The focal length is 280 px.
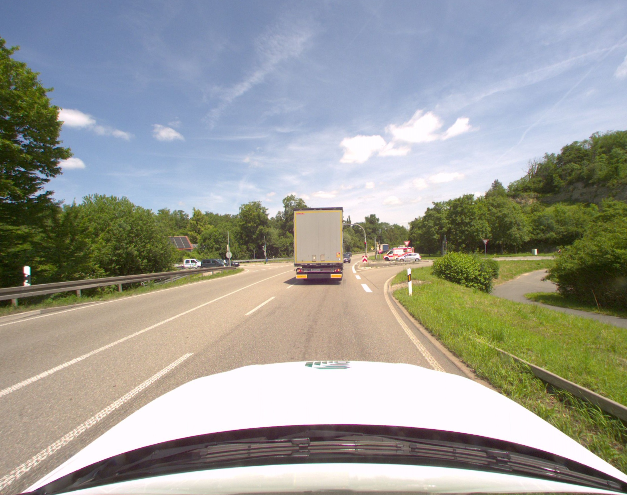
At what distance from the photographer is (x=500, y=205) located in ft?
186

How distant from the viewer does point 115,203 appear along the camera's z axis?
84.1 ft

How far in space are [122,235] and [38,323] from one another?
19.3 metres

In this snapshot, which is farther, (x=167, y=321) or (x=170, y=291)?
(x=170, y=291)

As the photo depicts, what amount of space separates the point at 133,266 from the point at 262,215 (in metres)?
45.2

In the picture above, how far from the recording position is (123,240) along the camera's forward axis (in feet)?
77.7

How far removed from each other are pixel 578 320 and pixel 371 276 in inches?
498

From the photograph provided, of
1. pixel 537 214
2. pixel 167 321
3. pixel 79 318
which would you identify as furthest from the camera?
pixel 537 214

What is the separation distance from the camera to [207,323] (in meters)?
6.60

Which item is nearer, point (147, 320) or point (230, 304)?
point (147, 320)

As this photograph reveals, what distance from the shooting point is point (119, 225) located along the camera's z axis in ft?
76.1

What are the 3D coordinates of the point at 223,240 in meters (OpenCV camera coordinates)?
(-23.53, -1.80, 74.05)

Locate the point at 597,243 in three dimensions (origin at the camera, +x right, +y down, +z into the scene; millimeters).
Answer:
(14501, -204, 13580)

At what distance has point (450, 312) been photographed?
21.2 feet

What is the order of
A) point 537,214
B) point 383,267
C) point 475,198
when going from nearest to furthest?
point 383,267 < point 475,198 < point 537,214

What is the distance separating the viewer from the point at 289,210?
7875cm

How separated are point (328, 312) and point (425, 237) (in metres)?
60.9

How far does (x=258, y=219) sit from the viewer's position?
224 feet

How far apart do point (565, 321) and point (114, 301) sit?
13.9 m

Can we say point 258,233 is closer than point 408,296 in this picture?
No

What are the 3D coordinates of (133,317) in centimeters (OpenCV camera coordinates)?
(-472, 183, 739)

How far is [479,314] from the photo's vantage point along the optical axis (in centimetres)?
640

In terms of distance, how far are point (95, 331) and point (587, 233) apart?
22.6 meters
